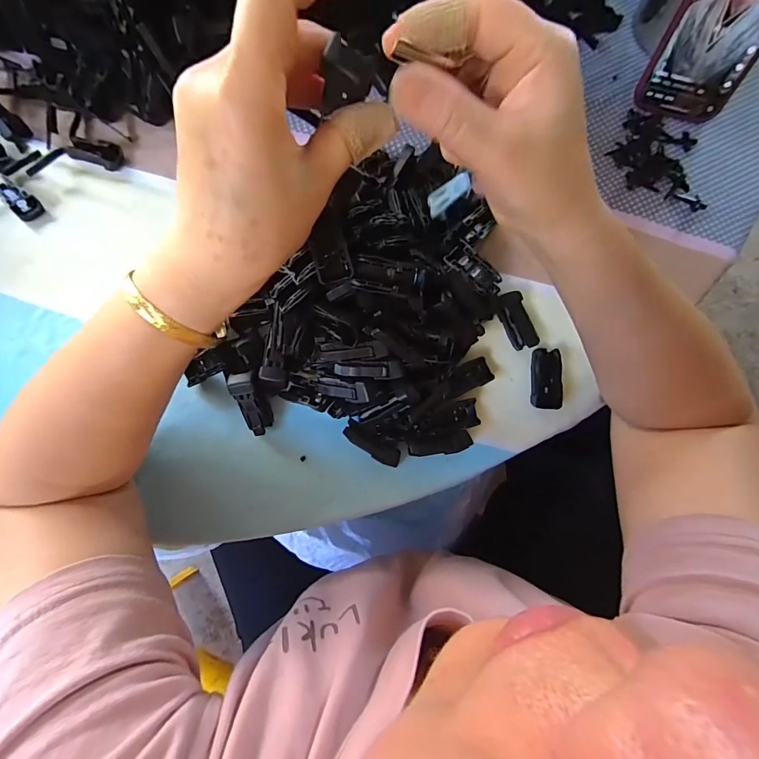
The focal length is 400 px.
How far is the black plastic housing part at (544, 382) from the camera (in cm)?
30.9
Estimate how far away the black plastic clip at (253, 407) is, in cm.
29.2
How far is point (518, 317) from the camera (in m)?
0.308
